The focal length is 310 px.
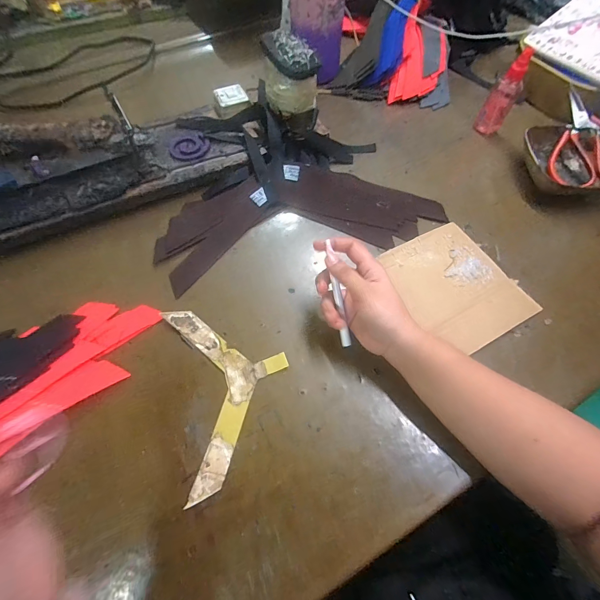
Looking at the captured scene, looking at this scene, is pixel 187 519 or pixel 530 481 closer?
pixel 530 481

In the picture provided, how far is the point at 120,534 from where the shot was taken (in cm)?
28.1

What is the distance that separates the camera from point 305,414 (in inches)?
12.88

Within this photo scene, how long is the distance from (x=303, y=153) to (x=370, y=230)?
0.16 metres

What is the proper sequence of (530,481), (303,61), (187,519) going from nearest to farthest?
(530,481) → (187,519) → (303,61)

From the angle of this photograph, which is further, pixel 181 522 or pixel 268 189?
pixel 268 189

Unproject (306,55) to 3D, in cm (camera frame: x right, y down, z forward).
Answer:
(0.8, -32.0, 40.8)

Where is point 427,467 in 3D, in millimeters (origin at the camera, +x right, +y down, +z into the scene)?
(124, 164, 305)

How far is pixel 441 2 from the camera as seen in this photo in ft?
1.87

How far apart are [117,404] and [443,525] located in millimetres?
373

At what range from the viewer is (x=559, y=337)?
0.37 meters

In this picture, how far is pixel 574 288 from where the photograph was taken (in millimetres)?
397

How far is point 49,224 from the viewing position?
16.22 inches

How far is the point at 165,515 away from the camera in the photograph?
0.944 ft

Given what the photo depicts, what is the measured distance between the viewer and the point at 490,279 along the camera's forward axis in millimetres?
399

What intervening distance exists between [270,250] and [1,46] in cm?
80.2

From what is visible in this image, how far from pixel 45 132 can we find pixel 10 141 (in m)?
0.04

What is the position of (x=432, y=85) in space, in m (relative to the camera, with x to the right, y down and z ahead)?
(0.242, -0.391, 0.570)

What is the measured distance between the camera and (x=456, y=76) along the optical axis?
0.62m

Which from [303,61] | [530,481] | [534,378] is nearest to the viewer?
[530,481]

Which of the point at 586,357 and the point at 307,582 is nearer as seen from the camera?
the point at 307,582

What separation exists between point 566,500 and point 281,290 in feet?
1.06

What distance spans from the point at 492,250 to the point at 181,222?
42.9 cm
